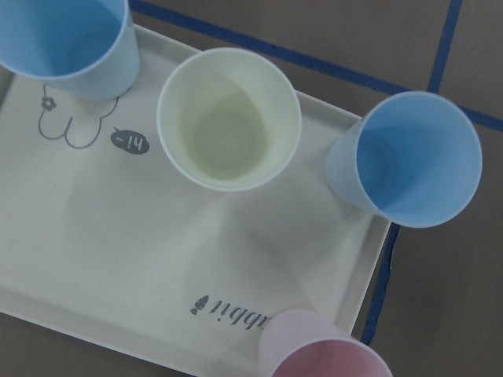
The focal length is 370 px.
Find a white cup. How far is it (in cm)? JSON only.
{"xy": [229, 119], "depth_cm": 27.2}
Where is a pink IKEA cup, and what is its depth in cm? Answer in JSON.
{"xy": [301, 345], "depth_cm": 19.3}
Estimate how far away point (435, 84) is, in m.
0.30
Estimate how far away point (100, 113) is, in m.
0.27
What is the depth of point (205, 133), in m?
0.27
